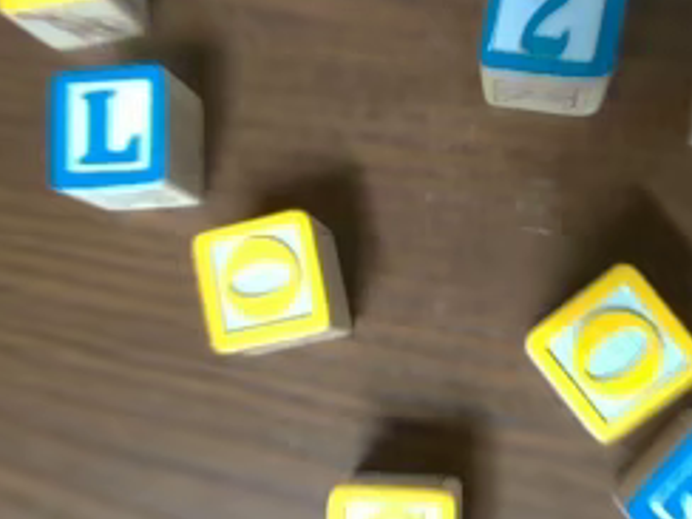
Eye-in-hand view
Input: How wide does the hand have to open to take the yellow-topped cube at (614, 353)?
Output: ~3.0 cm.
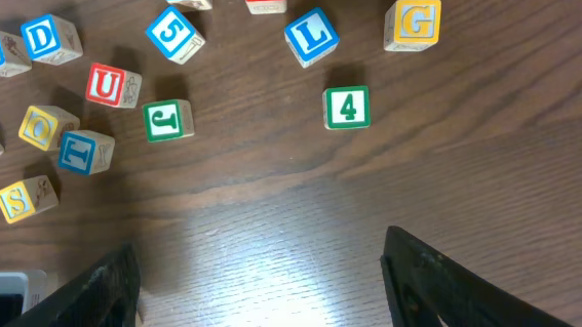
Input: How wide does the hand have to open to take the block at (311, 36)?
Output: ~3.3 cm.
